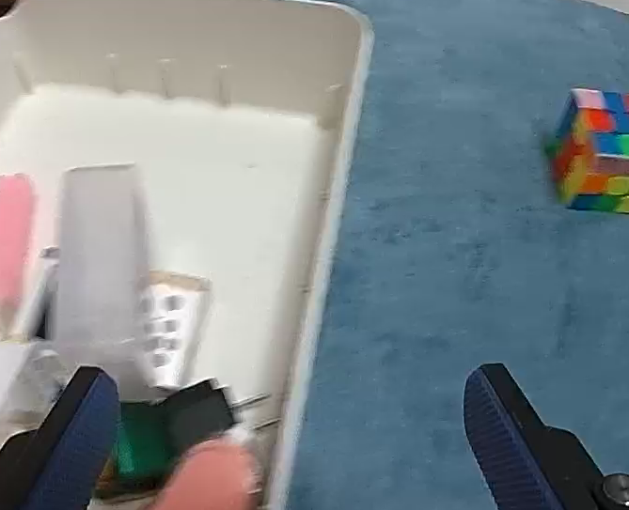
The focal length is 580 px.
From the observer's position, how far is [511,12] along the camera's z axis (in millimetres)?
451

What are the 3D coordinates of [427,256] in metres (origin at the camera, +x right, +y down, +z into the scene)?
(0.062, 0.001, 0.317)

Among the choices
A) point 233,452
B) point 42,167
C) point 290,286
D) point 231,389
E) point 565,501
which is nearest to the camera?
point 565,501

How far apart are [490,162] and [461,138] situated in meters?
0.026

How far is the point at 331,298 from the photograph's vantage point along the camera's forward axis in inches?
11.86

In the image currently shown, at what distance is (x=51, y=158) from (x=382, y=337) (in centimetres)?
23.4

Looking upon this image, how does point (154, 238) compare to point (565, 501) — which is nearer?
point (565, 501)

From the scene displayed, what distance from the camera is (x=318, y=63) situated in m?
0.327

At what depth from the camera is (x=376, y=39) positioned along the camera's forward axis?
0.417 m

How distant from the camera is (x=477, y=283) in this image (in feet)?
1.018

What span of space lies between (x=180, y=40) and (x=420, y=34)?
7.67 inches

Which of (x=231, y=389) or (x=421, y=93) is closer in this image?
(x=231, y=389)

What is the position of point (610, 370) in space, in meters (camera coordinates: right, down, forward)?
(0.162, 0.065, 0.284)

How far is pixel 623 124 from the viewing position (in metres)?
0.309

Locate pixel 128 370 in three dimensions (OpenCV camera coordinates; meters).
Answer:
(-0.069, 0.043, 0.205)

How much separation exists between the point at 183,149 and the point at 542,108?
25.3 centimetres

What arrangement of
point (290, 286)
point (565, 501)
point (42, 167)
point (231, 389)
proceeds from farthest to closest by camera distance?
point (42, 167), point (290, 286), point (231, 389), point (565, 501)

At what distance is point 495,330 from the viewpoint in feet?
0.971

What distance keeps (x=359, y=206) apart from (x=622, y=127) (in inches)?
6.64

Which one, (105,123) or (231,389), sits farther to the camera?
(105,123)

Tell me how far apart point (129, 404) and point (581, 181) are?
275 mm

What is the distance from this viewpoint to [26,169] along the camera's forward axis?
33.6 cm

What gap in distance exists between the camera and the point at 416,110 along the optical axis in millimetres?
378
